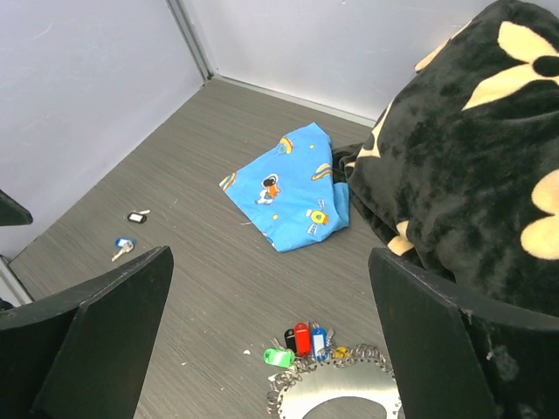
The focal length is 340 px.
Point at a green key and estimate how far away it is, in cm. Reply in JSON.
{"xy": [274, 357], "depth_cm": 51.8}
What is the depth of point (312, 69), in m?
0.766
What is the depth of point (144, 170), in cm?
83.6
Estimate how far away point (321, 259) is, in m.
0.593
